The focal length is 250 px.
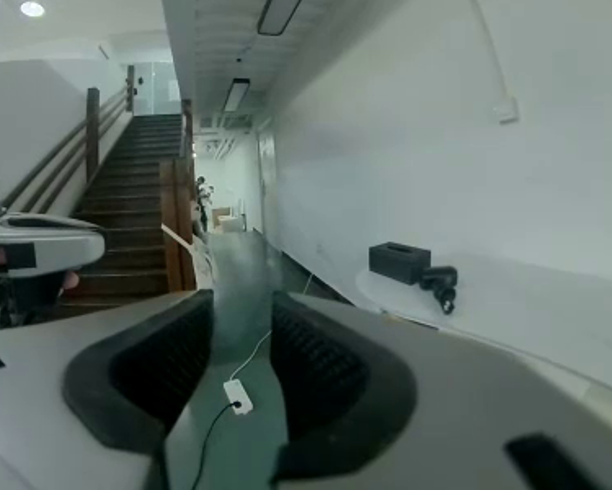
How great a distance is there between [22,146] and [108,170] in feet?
5.06

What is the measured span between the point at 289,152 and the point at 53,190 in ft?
9.09

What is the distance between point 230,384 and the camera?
4.387 ft

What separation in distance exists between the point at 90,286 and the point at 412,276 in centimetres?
216.1

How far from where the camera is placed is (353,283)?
6.947 ft

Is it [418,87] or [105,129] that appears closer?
[418,87]

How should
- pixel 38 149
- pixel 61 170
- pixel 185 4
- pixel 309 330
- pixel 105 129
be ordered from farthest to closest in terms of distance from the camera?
1. pixel 105 129
2. pixel 61 170
3. pixel 38 149
4. pixel 185 4
5. pixel 309 330

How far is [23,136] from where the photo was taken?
3.407ft

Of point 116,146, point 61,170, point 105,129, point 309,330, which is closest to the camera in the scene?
point 309,330

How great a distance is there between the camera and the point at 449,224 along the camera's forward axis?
120.2 centimetres

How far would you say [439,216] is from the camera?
124.5 cm

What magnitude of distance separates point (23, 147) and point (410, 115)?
295.6 centimetres

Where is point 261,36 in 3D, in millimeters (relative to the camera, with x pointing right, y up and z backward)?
(-324, 2006, -1803)

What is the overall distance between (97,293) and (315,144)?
2385mm

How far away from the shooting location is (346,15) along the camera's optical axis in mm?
1333

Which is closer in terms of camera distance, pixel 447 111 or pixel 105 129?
pixel 447 111

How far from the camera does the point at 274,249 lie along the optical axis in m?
4.11

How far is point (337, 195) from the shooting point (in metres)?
2.12

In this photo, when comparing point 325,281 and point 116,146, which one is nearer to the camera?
point 325,281

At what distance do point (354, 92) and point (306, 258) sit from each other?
6.302ft

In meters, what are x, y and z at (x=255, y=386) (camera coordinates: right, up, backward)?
(-0.247, -0.822, -1.383)

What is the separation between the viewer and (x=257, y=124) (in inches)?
162.14

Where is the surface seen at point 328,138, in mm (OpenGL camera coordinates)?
(233, 915, -2042)
